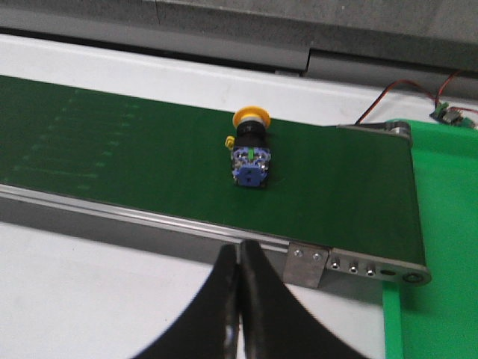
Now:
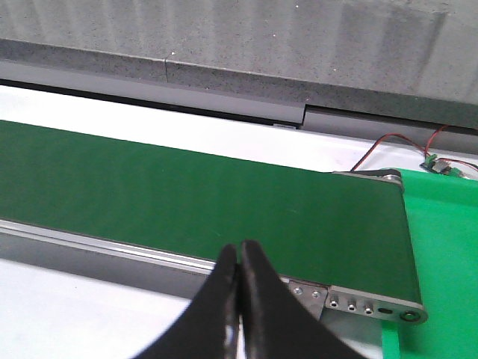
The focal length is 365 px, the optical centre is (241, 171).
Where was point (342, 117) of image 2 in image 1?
[349, 63]
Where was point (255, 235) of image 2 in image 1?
[254, 196]
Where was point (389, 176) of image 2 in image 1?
[397, 129]
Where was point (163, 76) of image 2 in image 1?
[155, 18]
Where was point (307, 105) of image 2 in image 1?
[311, 50]
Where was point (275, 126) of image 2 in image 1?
[277, 73]
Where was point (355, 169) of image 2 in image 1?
[361, 121]
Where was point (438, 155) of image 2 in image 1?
[449, 104]
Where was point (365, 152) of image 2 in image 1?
[372, 101]
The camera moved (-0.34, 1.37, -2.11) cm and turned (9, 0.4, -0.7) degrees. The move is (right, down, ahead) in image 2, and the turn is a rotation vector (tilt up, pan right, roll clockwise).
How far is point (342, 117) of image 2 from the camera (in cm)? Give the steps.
In image 1: (349, 63)
Lens distortion: small
Corrected for the turn = (349, 63) rotated by (-9, -0.4, 0.7) degrees = (344, 124)
Shift in y = 124 - 117 = 7 px, too small to triangulate
Depth ≈ 54.3 cm
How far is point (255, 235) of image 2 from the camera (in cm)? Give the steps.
In image 1: (254, 196)
Lens distortion: small
Corrected for the turn = (254, 196) rotated by (-9, -0.4, 0.7) degrees = (251, 255)
Shift in y = 255 - 235 = 20 px
Pixels from centre = 255 - 171 = 84 px
Depth = (focal length × move down - pixels from centre × move ahead) / shift = (365 × 1.37 - 84 × (-2.11)) / 20 = (500.05 - (-177.24)) / 20 = 677.29 / 20 = 33.9 cm
